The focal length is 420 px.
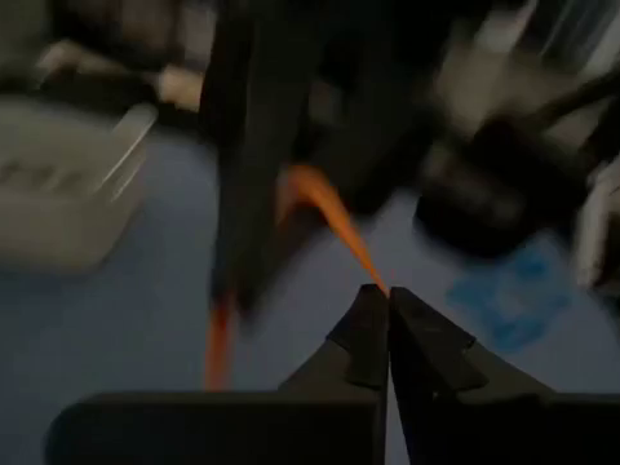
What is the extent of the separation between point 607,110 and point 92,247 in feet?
1.87

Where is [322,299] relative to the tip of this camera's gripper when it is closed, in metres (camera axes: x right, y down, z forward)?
(-0.010, 0.039, 0.265)

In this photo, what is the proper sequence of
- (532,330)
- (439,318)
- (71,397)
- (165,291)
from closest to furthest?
(439,318) → (71,397) → (165,291) → (532,330)

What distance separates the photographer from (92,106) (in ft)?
1.71

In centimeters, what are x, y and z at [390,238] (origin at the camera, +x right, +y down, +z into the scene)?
(9.2, 0.7, 46.6)

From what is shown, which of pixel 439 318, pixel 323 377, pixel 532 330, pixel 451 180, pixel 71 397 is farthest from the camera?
pixel 532 330

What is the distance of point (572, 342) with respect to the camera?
0.39m

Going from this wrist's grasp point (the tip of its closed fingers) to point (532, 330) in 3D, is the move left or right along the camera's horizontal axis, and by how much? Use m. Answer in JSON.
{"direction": "right", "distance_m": 0.201}

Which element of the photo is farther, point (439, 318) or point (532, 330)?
point (532, 330)

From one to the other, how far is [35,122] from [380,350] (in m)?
0.44

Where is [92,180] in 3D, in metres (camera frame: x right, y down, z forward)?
(-0.207, -0.050, 0.424)

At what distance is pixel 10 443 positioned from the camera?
242 mm

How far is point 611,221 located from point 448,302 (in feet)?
1.29

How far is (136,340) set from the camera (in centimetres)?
30.6

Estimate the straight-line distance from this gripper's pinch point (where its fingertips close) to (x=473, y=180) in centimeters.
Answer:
7.0

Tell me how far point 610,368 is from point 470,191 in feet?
1.15

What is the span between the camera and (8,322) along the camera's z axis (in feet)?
0.98

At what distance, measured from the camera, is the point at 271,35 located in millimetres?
115

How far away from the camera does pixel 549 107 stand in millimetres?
487

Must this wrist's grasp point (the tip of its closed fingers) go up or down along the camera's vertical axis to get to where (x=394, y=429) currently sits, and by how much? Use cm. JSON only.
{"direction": "down", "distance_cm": 11.9}

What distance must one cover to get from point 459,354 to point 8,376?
0.974 ft

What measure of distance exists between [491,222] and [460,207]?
0.045ft

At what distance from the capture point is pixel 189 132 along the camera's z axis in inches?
21.26

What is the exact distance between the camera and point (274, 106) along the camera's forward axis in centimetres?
11.3

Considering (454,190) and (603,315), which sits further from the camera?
(603,315)

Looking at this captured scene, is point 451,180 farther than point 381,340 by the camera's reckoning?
Yes

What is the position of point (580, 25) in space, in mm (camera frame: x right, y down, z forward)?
(2335, -1795, 3374)
